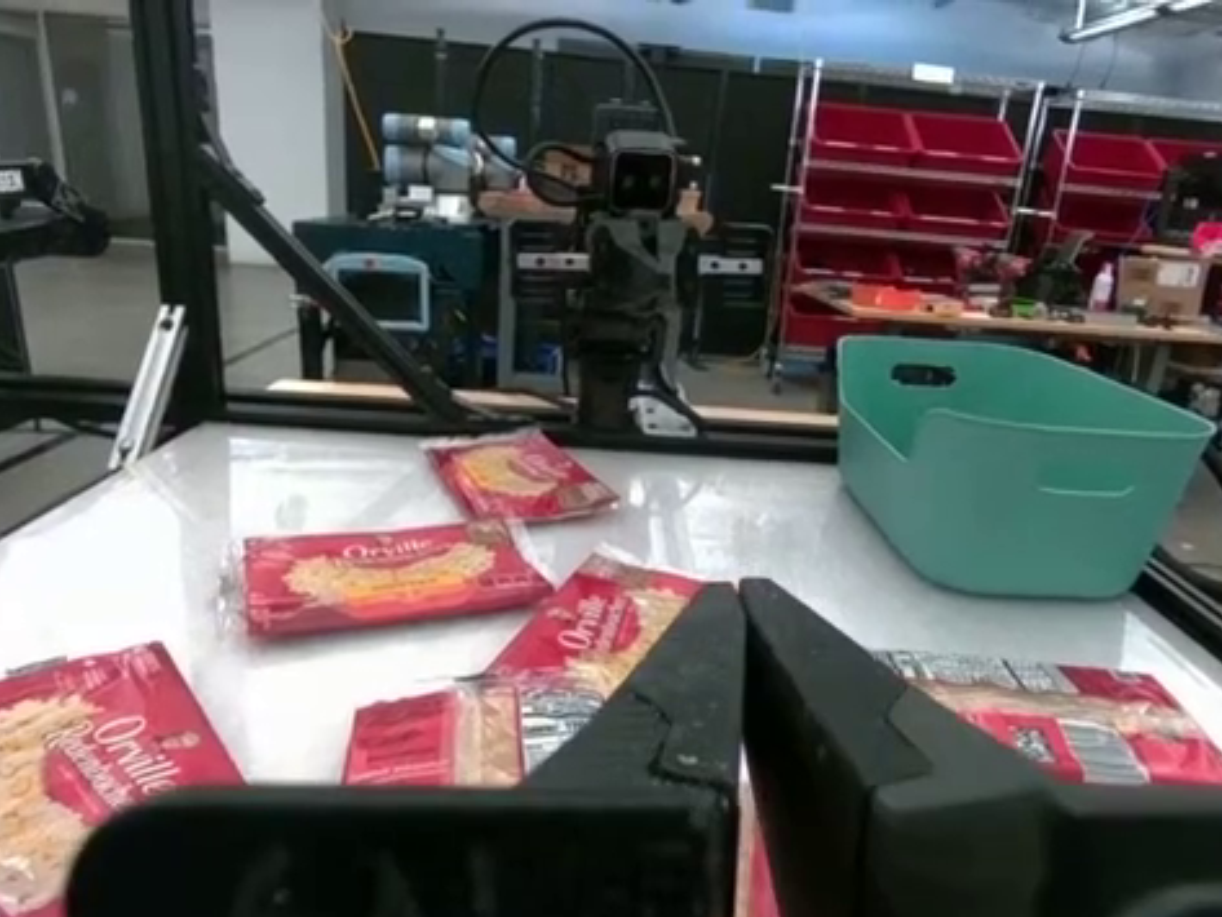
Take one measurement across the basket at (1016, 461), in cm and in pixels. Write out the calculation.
Physical size ~ 23.4 cm
Opposite edges: (841, 454), (1183, 488)
Apparent size = sqrt((1183 - 841)**2 + (488 - 454)**2) = 344 px
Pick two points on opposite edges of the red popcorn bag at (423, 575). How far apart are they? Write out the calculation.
Physical size ~ 15.5 cm
Opposite edges: (247, 588), (535, 567)
Apparent size = sqrt((535 - 247)**2 + (588 - 567)**2) = 289 px
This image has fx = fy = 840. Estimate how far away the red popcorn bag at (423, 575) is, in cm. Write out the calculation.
Distance from the camera = focal length * physical size / apparent size = 840 * 15.5 / 289 = 45.1 cm
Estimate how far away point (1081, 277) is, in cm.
332.8
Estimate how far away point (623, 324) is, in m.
0.71
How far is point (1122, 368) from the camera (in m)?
3.27
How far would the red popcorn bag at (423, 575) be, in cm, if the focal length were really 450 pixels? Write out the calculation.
Distance from the camera = focal length * physical size / apparent size = 450 * 15.5 / 289 = 24.1 cm
